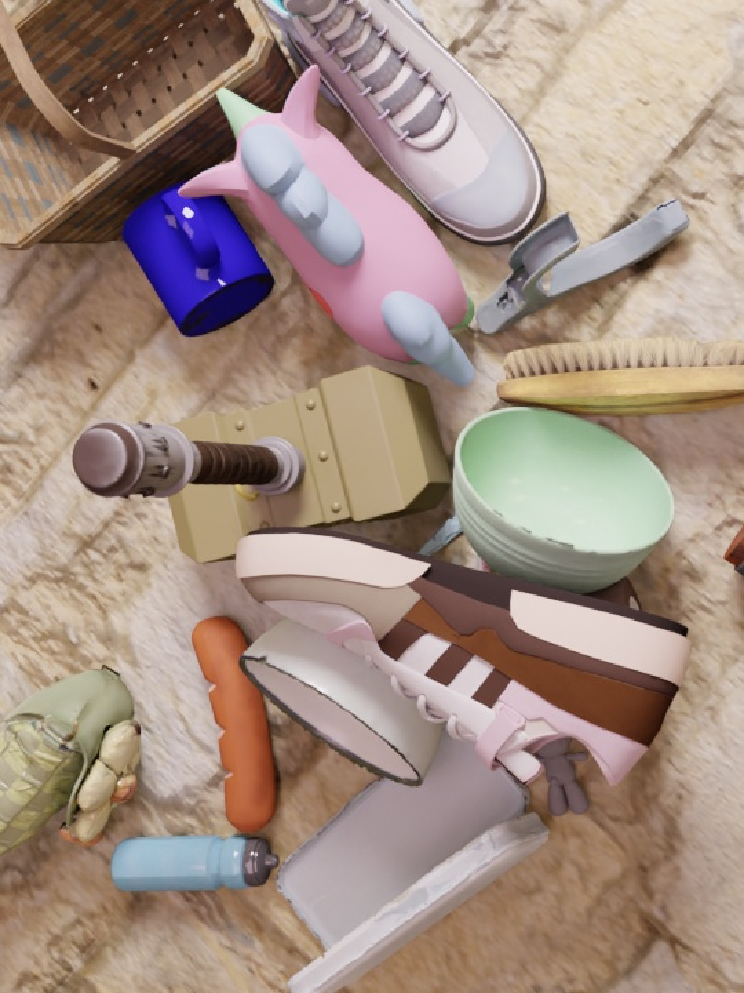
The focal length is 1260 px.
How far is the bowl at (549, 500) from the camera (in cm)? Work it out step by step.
Endpoints: (453, 501), (674, 501)
Physical span ≈ 14.9 cm
Apparent span = 674 − 453 = 221 px
Depth = focal length × physical span ÷ apparent span = 1260 × 14.9 ÷ 221 = 85.0 cm
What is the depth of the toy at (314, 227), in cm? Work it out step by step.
Endpoints: (217, 94), (468, 308)
Physical span ≈ 22.2 cm
Apparent span = √((468 − 217)² + (308 − 94)²) = 330 px
Depth = focal length × physical span ÷ apparent span = 1260 × 22.2 ÷ 330 = 84.8 cm
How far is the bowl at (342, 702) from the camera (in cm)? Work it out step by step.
Endpoints: (257, 638), (430, 767)
Physical span ≈ 15.1 cm
Apparent span = √((430 − 257)² + (767 − 638)²) = 216 px
Depth = focal length × physical span ÷ apparent span = 1260 × 15.1 ÷ 216 = 88.1 cm
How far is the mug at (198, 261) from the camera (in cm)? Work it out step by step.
Endpoints: (158, 192), (236, 320)
Physical span ≈ 10.8 cm
Apparent span = √((236 − 158)² + (320 − 192)²) = 150 px
Depth = focal length × physical span ÷ apparent span = 1260 × 10.8 ÷ 150 = 90.7 cm
